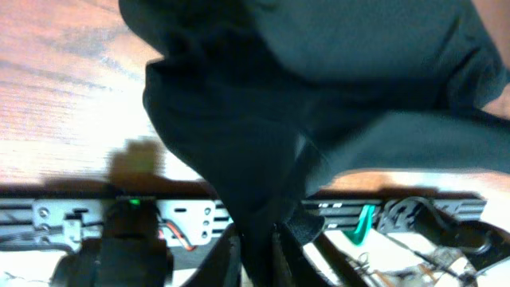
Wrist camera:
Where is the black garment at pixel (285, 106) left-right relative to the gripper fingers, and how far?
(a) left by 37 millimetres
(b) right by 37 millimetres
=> (b)
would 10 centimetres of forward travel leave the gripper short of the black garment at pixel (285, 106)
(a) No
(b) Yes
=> (b)
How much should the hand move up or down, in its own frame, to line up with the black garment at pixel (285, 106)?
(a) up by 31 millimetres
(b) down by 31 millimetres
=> (b)
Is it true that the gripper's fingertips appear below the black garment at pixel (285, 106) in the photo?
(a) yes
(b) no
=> (a)
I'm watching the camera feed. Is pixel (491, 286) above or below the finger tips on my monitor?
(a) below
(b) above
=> (a)
